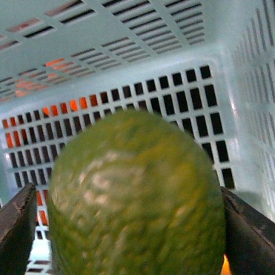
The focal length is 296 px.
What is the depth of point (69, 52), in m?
0.233
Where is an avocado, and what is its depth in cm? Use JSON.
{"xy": [136, 201], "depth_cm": 7.1}
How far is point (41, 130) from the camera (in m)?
0.381
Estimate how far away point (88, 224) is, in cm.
7.5
